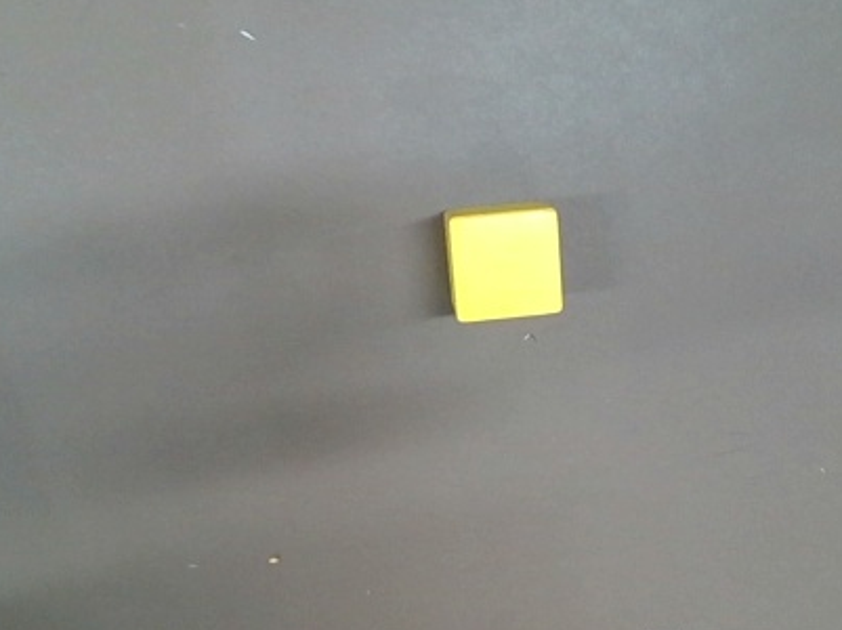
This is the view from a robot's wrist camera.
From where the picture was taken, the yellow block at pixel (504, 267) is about 37.5 cm away.
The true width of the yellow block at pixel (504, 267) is 5.0 cm.
